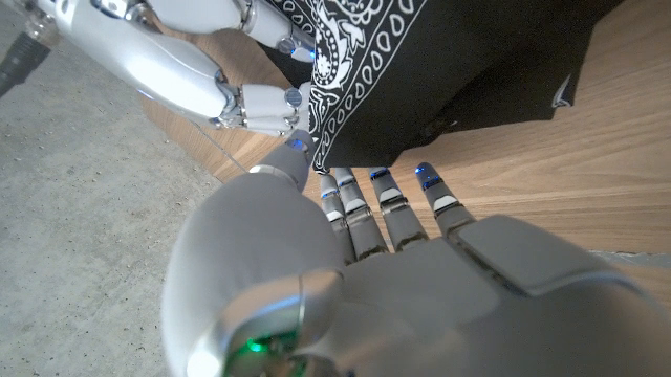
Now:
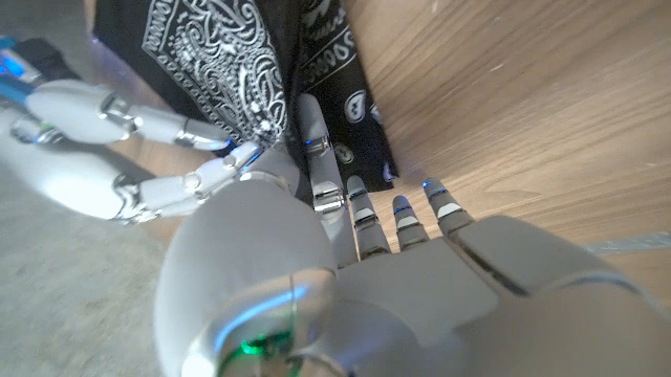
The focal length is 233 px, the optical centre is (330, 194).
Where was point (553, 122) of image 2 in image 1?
out of view
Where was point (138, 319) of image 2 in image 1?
[178, 234]
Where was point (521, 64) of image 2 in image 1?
out of view
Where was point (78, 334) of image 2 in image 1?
[125, 238]
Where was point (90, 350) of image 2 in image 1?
[136, 254]
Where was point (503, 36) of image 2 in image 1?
out of view
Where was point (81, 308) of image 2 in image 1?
[126, 215]
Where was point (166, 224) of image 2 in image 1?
[202, 144]
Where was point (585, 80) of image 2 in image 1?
out of view
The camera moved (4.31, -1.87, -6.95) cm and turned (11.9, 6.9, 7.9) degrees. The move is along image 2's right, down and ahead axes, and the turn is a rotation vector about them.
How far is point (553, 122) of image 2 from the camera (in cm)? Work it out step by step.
In image 1: out of view, so can't triangulate
Estimated depth ≈ 16.1 cm
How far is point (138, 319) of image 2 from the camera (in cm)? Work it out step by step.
In image 1: (178, 234)
Lens distortion: small, but non-square pixels can throw off triangulation
Estimated depth ≈ 59.1 cm
